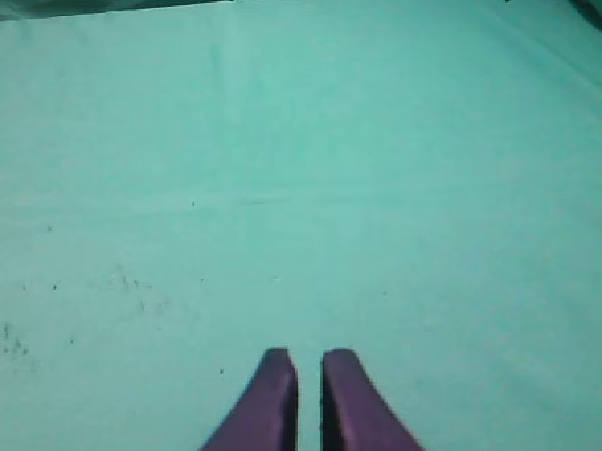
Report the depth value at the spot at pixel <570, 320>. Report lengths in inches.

Roughly 11.9 inches.

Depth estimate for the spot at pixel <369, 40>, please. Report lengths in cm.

About 56.1 centimetres from the camera.

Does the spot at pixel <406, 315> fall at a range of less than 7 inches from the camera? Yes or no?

No.

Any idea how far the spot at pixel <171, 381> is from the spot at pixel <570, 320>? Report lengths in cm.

The distance is about 18.6 centimetres.

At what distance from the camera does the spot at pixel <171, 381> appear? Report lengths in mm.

I'd say 300 millimetres.

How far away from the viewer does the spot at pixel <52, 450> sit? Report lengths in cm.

Roughly 27.8 centimetres.

